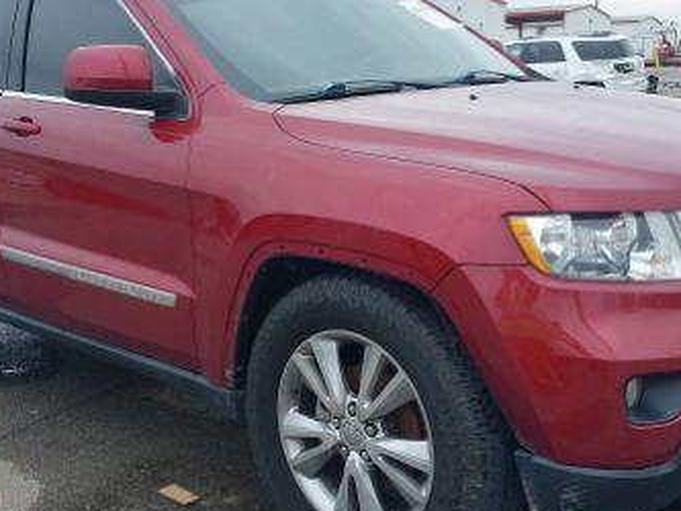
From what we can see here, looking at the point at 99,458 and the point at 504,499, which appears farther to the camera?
the point at 99,458

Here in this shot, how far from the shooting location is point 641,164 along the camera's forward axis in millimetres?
2602

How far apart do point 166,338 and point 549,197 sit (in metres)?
1.45

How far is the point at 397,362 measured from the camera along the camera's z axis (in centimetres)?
270

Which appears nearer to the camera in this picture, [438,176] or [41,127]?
[438,176]

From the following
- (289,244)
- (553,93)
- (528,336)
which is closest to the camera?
(528,336)

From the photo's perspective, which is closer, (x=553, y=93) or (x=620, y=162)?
(x=620, y=162)

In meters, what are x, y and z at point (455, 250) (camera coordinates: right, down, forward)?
(0.28, -0.01, 2.54)

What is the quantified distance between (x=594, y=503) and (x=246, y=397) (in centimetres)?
112

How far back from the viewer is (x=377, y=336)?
273cm

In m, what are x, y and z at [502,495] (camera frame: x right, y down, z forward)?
(0.41, 0.61, 2.64)

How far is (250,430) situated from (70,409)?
5.32 feet

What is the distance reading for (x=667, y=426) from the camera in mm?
2469

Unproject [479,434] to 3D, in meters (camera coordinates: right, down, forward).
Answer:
(0.34, 0.44, 2.59)

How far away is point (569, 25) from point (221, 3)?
2362 inches

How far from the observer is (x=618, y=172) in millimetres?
2553

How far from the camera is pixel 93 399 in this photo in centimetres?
462

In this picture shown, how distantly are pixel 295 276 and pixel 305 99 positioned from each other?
0.58m

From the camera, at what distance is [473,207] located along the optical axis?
2.55 metres

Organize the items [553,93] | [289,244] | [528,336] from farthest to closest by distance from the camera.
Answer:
[553,93] → [289,244] → [528,336]

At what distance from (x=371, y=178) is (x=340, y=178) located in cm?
10

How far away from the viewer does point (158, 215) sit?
3321 mm

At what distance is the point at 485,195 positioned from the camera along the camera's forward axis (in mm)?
2554
